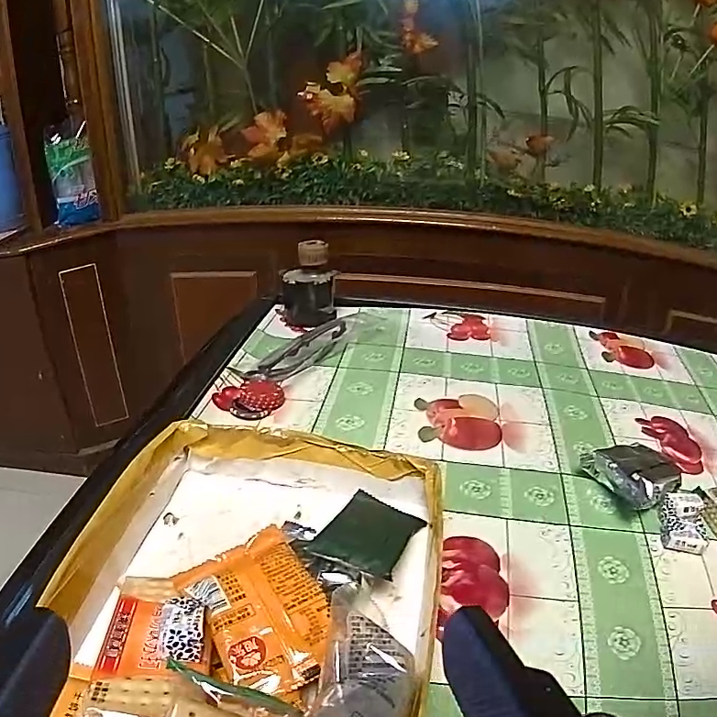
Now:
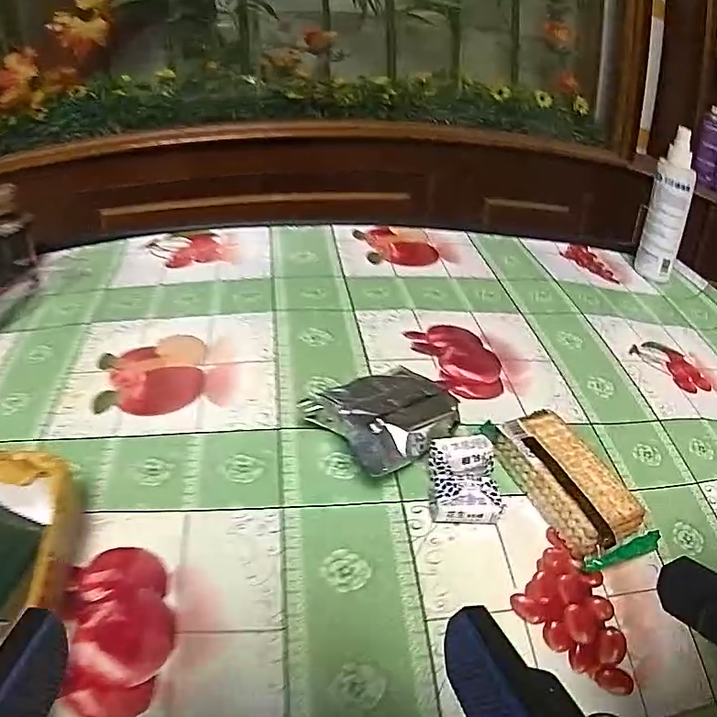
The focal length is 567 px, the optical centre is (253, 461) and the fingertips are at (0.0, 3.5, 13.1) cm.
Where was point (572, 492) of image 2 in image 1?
out of view
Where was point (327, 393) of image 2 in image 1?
[599, 452]
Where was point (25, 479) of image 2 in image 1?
[396, 476]
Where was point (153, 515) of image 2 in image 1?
[482, 518]
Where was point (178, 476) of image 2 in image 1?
[496, 494]
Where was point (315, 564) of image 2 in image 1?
[594, 563]
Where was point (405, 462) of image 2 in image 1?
[647, 506]
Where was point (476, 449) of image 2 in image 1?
[693, 503]
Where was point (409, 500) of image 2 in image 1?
[648, 532]
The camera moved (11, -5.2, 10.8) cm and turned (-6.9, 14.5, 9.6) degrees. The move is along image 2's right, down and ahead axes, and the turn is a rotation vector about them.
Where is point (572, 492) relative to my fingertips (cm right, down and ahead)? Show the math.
In image 1: out of view, so can't triangulate
Depth by eye ≈ 24.8 cm
Right of the camera ≈ 15.8 cm
Down from the camera ≈ 1.5 cm
Offset = (right, down, depth) - fingertips = (15.8, 1.5, 24.8) - (0.0, 3.5, 13.1) = (15.8, -2.0, 11.7) cm
If I closed now, would that point be between the fingertips? no
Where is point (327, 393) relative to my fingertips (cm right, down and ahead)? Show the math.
In image 1: (599, 452)
Lens distortion: too large to triangulate
Depth by eye ≈ 30.3 cm
Right of the camera = (x - centre x) · depth / focal length = (327 - 253) · 30.3 / 567 = 4.0 cm
Down from the camera = (y - centre y) · depth / focal length = (393 - 461) · 30.3 / 567 = -3.6 cm
Offset = (right, down, depth) - fingertips = (4.0, -3.6, 30.3) - (0.0, 3.5, 13.1) = (4.0, -7.1, 17.2) cm
If I closed now, would that point be between the fingertips? no
